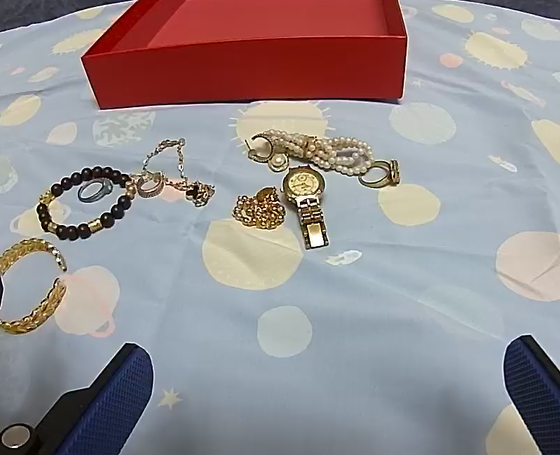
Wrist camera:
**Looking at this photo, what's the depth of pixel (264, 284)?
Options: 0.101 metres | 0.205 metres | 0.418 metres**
0.205 metres

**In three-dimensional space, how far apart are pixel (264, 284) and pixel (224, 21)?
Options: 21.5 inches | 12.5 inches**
12.5 inches

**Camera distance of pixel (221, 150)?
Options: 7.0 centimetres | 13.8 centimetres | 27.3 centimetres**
27.3 centimetres

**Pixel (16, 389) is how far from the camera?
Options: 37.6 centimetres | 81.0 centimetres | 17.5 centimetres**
17.5 centimetres

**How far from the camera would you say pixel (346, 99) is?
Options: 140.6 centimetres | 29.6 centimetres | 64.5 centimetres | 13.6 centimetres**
29.6 centimetres

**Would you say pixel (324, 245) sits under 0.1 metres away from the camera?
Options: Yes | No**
No

